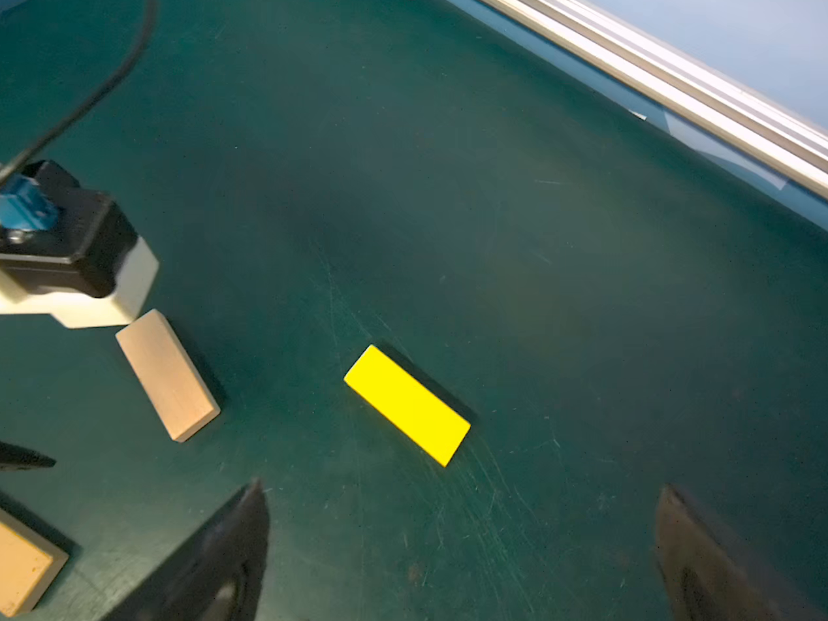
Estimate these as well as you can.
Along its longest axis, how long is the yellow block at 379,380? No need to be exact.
4 in
